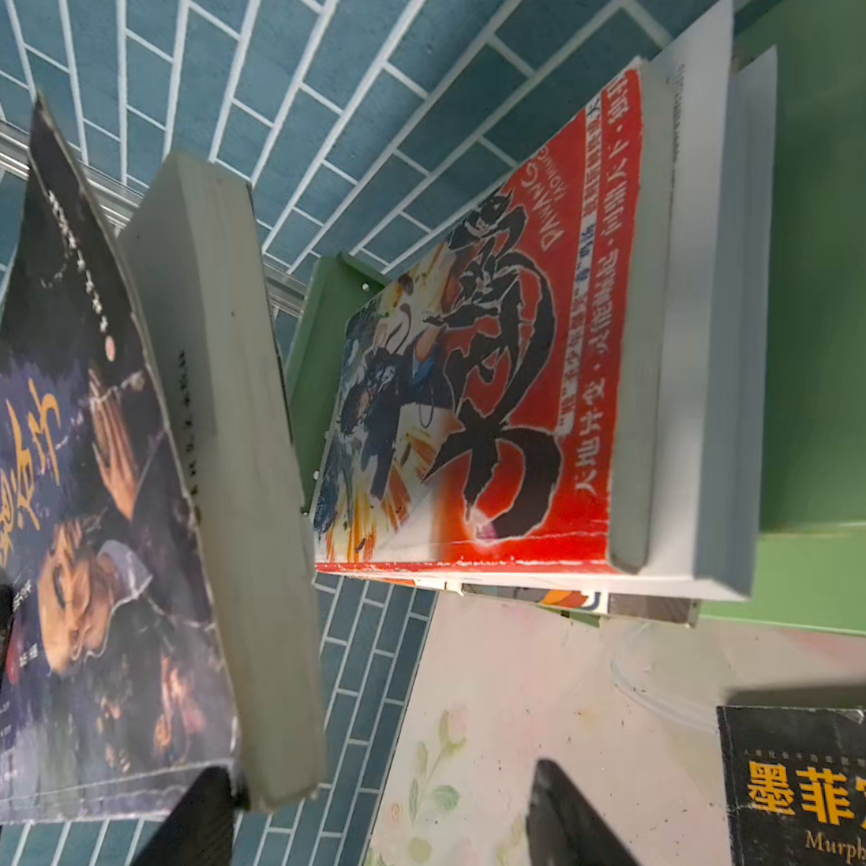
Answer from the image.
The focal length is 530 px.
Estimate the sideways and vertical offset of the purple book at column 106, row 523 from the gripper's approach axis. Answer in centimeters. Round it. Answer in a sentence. It's 6 cm left and 2 cm up in the gripper's frame.
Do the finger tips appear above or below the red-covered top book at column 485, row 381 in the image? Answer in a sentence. In the image, the finger tips are below the red-covered top book at column 485, row 381.
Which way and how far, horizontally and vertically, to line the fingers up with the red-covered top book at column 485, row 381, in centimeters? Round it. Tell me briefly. Just 5 cm right and 3 cm up.
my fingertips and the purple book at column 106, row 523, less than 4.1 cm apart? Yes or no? No
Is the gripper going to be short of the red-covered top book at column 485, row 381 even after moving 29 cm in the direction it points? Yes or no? No
